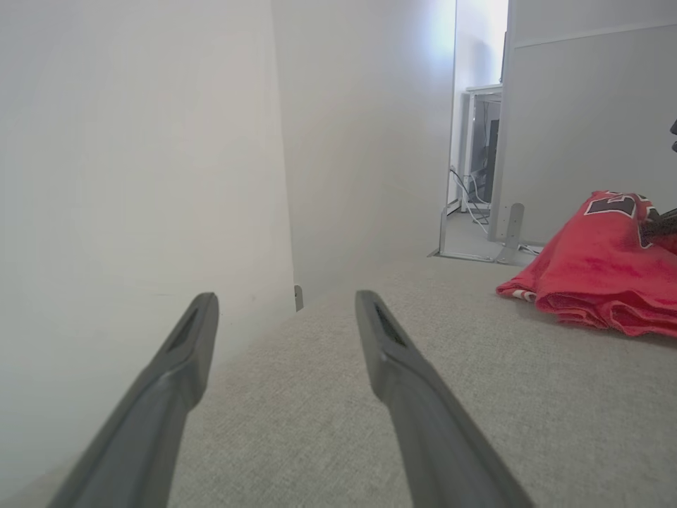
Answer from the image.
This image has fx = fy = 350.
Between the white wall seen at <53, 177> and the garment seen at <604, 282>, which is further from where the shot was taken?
the garment
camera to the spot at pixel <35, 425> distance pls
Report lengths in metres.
around 0.29 m
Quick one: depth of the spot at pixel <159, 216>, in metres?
around 0.37 m
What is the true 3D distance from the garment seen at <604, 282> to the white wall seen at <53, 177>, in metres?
around 0.49 m
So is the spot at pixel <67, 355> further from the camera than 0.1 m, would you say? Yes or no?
yes
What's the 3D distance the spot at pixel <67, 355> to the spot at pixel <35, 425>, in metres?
around 0.07 m
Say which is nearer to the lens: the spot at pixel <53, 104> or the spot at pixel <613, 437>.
the spot at pixel <613, 437>
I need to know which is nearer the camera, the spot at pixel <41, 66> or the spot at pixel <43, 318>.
the spot at pixel <41, 66>
